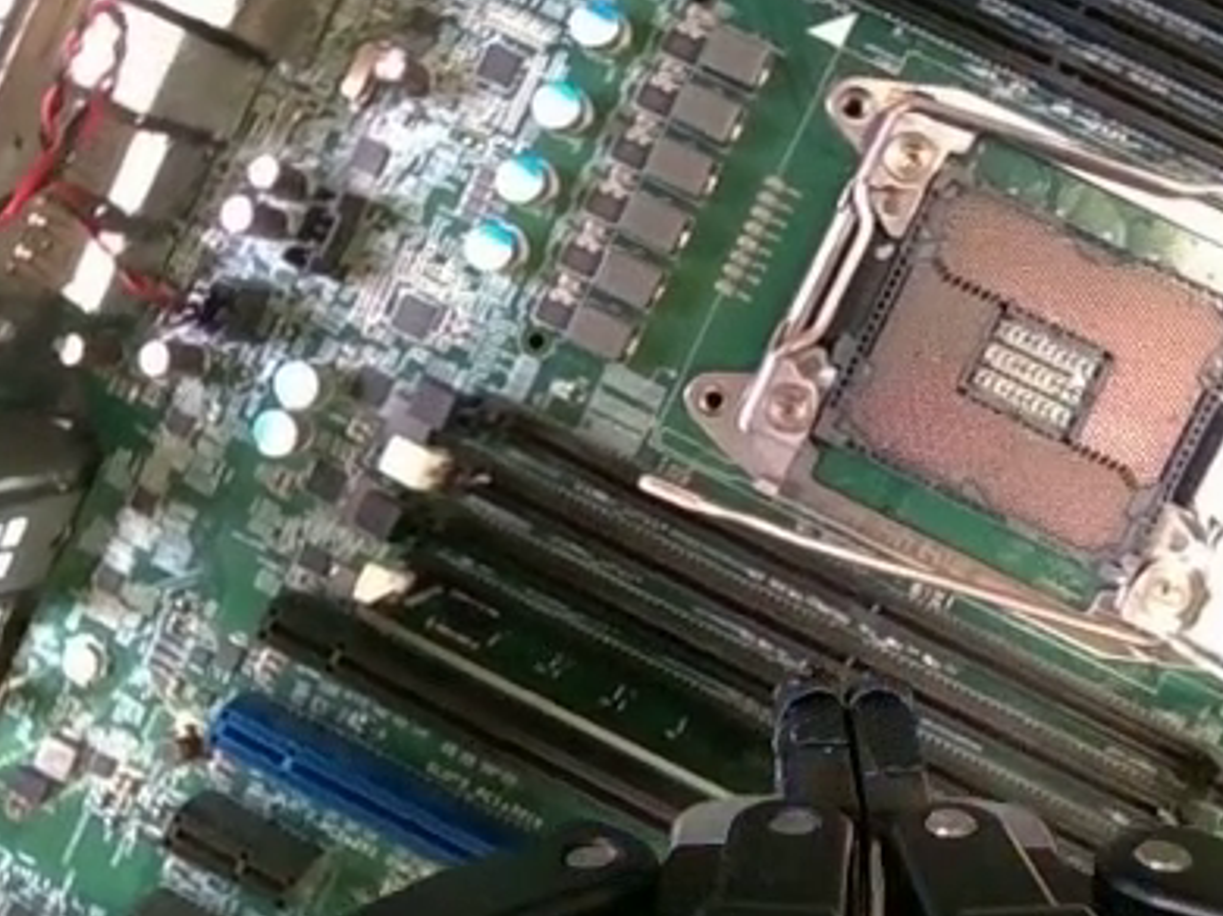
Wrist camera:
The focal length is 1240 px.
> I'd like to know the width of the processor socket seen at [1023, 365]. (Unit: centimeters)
6.0 centimeters.
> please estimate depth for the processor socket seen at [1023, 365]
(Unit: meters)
0.210 meters.
